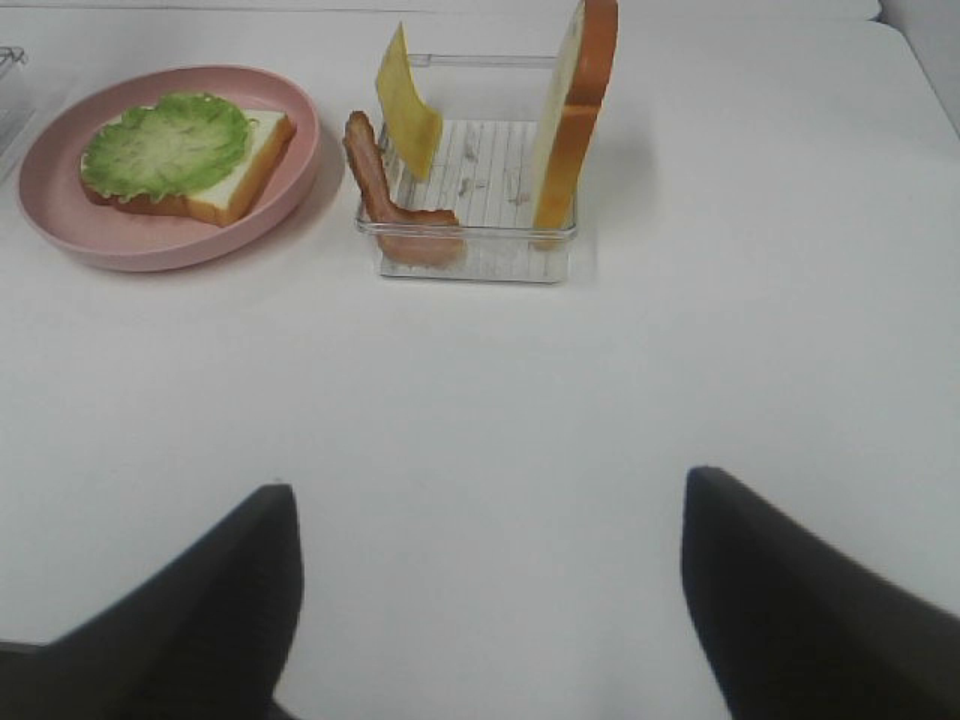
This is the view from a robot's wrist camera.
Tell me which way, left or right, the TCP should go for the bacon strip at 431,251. left
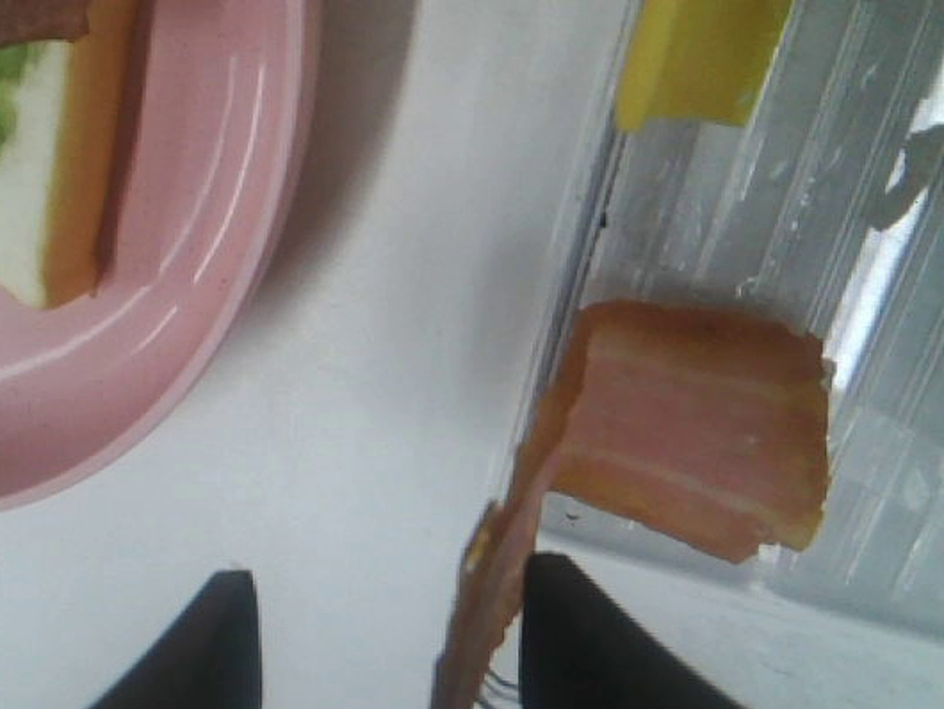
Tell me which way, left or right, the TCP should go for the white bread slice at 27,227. left
